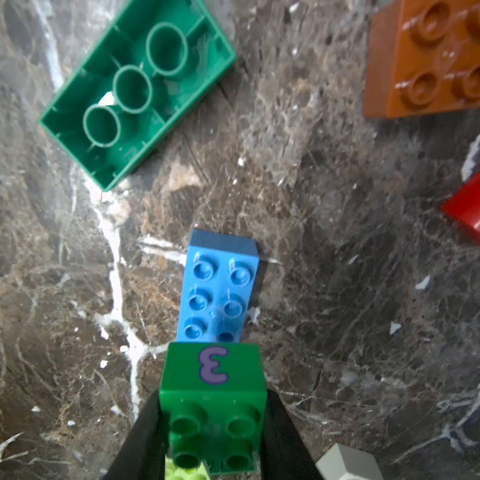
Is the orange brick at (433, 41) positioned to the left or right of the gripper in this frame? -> right
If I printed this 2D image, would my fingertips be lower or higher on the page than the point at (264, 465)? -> higher
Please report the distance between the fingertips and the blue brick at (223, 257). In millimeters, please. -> 51
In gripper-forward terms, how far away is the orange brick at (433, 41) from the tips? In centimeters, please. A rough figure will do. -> 4
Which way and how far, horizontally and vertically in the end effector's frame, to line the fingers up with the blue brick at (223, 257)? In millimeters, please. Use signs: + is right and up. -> [5, 32]
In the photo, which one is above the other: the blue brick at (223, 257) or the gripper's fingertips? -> the blue brick at (223, 257)
